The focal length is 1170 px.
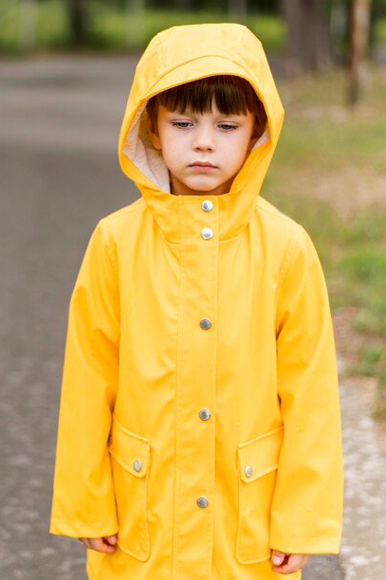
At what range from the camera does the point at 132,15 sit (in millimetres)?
35516

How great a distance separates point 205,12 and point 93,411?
38.0 metres

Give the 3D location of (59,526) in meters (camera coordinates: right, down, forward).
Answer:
(-0.29, 0.52, 2.55)

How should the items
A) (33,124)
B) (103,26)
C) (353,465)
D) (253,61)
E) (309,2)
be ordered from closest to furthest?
(253,61) < (353,465) < (33,124) < (309,2) < (103,26)

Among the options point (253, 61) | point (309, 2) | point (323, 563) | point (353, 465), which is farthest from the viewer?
point (309, 2)

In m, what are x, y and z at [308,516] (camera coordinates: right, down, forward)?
(0.24, 0.48, 2.46)

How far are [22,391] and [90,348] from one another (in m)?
2.31

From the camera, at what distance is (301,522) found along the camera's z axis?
8.04 feet

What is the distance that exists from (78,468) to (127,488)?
4.6 inches

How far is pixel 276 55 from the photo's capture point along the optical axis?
29789mm

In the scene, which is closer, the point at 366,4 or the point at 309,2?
the point at 366,4

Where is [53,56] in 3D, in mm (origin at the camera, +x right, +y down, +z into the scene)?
(-3480, -5835, 29160)

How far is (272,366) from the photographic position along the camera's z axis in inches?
97.1

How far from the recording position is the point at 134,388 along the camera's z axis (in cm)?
247

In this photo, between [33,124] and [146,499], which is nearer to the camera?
[146,499]

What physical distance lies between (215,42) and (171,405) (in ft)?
2.48

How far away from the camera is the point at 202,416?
2395mm

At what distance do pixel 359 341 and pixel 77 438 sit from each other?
2.74m

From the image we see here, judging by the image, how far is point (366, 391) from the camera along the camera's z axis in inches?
178

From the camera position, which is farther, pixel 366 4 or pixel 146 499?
pixel 366 4

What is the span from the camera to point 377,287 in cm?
588

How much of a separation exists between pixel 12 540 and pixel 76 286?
1.28 meters

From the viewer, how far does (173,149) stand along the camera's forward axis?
2.43m
